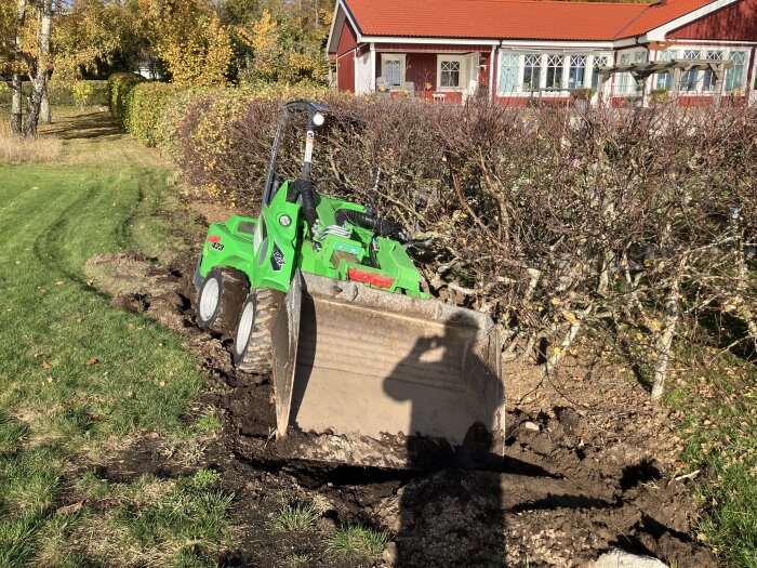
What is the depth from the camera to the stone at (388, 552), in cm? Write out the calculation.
Opposite edges: (389, 542), (389, 566)
Physical span across the view: about 12.0 cm
Span in the image = 566 - 542 = 24 px
Focal length: about 670 px
Depth = focal length * physical span / span in the image = 670 * 12.0 / 24 = 335.0 cm
